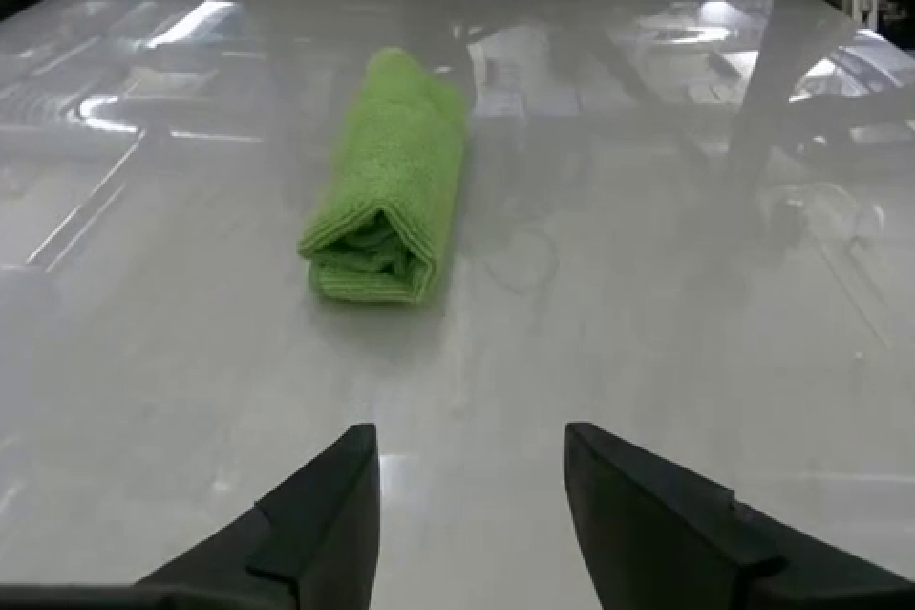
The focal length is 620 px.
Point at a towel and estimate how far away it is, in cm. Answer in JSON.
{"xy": [375, 241], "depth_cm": 24.4}
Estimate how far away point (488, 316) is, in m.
0.24
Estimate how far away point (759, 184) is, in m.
0.33
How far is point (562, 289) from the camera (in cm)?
25.8
